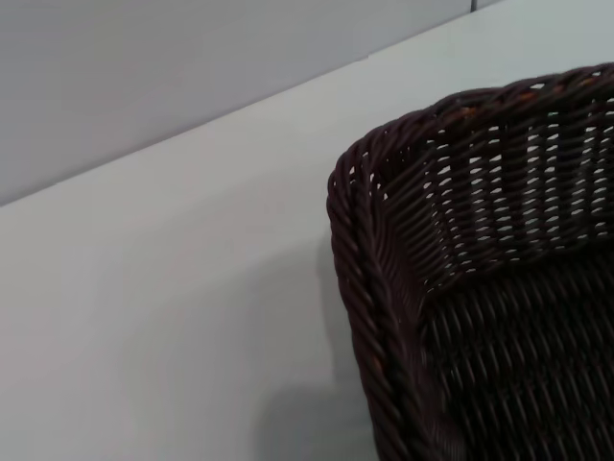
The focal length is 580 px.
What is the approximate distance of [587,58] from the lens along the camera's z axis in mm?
476

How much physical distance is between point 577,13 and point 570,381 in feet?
1.083

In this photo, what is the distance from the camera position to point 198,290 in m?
0.416

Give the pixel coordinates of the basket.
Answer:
(384,251)

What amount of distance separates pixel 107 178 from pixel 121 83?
86 millimetres

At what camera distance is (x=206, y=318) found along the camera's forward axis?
1.321 ft

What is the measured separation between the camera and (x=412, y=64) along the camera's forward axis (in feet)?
1.662

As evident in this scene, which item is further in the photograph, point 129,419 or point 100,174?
point 100,174

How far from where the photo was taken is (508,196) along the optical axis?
0.352 metres

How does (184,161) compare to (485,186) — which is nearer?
(485,186)

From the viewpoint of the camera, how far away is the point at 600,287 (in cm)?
36.8

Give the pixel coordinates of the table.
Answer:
[173, 287]

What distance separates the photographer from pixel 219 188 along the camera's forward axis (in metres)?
0.467

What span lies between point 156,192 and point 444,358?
260mm

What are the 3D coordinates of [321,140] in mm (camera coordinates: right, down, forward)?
(17, -75, 476)

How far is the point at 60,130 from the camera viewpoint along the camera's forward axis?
1.507 feet

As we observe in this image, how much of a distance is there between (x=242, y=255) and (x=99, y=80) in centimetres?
16.9

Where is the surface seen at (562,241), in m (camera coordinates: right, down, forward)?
(0.170, 0.006, 0.382)
